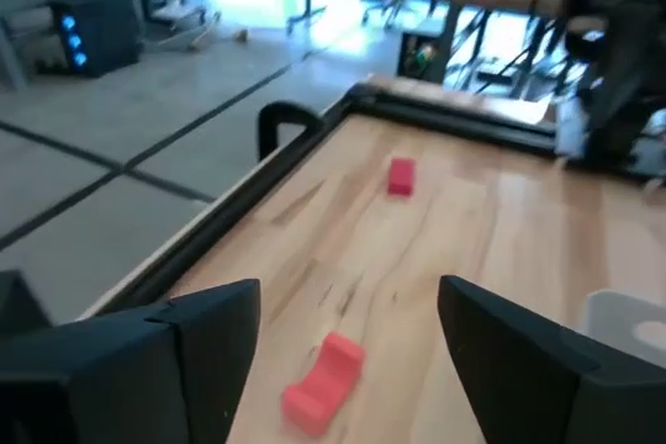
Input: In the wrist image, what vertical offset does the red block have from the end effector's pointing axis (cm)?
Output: down: 14.1cm
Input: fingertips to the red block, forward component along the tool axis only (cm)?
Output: 13.1cm
